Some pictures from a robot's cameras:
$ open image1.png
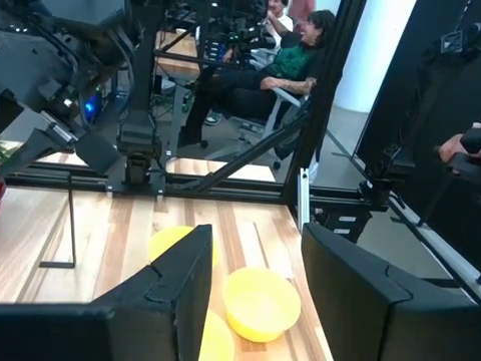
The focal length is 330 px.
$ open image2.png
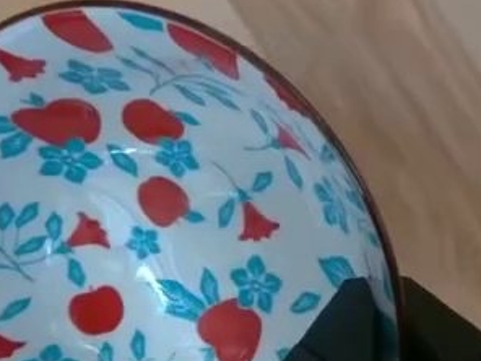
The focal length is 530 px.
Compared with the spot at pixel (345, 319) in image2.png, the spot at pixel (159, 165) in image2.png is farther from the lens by 6 cm.
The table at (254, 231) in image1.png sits 70 cm from the camera.
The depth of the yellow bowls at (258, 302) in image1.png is 52 cm.
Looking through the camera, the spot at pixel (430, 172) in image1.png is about 248 cm away.
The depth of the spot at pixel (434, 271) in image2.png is 14 cm.
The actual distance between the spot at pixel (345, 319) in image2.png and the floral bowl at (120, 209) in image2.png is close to 9 cm.
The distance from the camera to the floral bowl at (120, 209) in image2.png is 15 cm.
